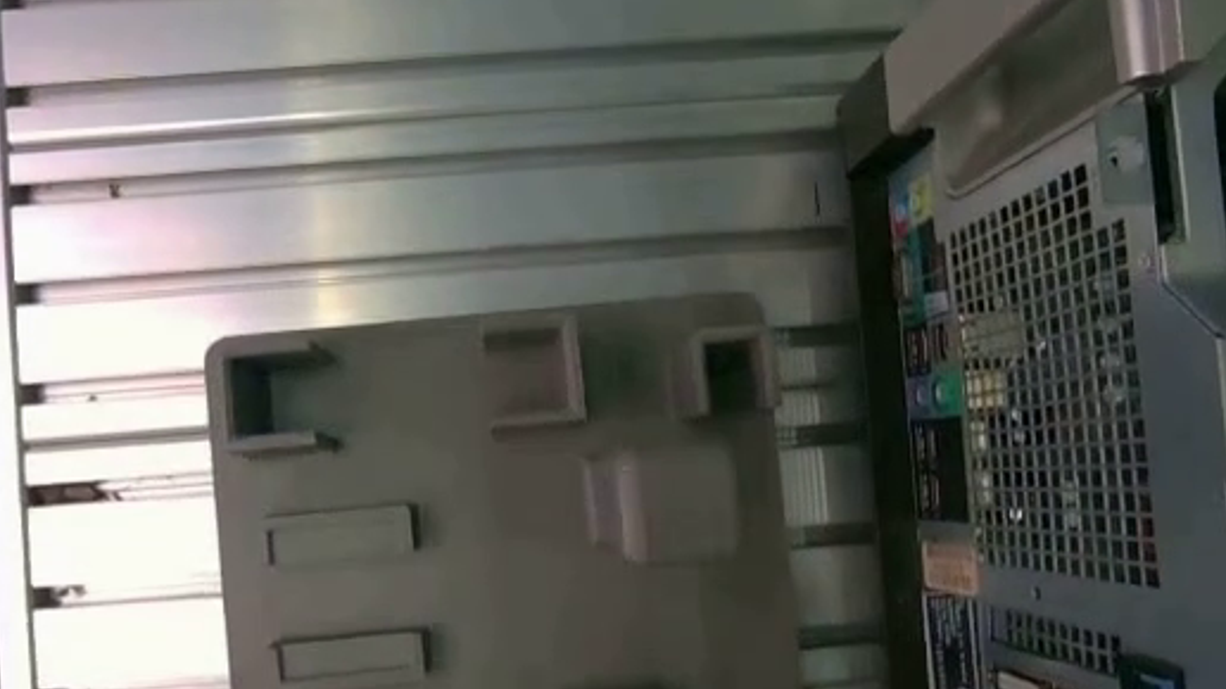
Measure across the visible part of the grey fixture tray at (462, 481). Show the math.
True size ≈ 21.7 cm
Opposite edges: (223, 610), (791, 558)
Size in the image = √((791 - 223)² + (610 - 558)²) = 570 px
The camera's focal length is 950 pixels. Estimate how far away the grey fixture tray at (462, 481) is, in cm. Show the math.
Depth = focal length × true size / size in the image = 950 × 21.7 / 570 = 36.2 cm
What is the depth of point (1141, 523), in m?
0.232
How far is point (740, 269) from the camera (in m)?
0.371
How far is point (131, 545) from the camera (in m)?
0.364
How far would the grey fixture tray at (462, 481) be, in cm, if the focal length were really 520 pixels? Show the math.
Depth = focal length × true size / size in the image = 520 × 21.7 / 570 = 19.8 cm
